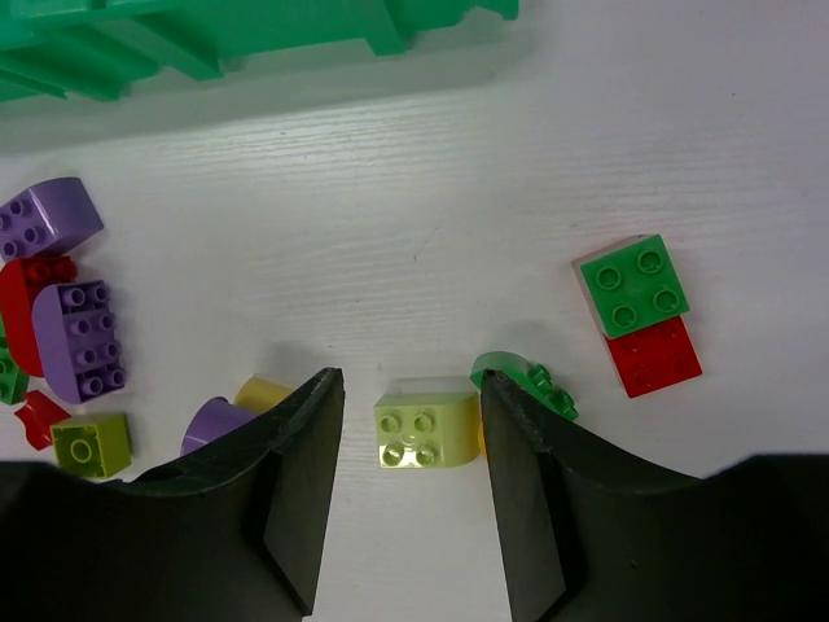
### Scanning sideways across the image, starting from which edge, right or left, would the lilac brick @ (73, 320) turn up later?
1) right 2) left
1)

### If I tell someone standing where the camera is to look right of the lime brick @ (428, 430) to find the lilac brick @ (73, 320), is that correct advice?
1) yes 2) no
2)

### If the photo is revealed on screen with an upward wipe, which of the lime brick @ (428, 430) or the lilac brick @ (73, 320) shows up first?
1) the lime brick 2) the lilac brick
1)

